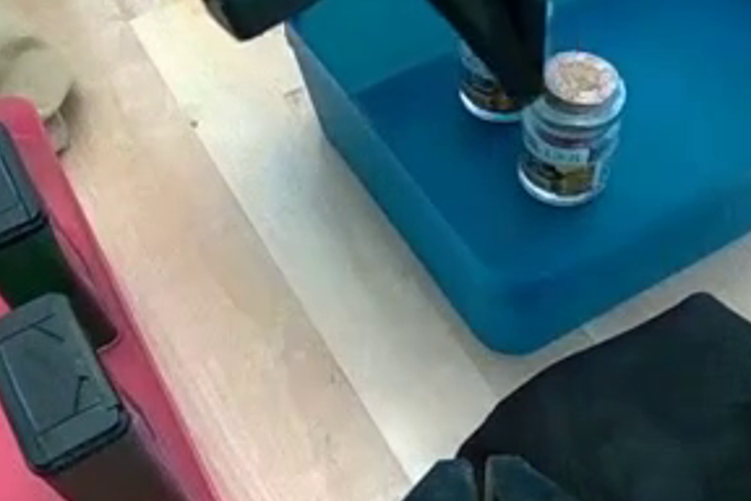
Input: Is the width of the silver-lidded tin at (572, 121) smaller than 20 mm?
Output: no
Input: Toward which side of the image, left or right, must the silver-lidded tin at (572, 121) move to be horizontally centred?
Output: left
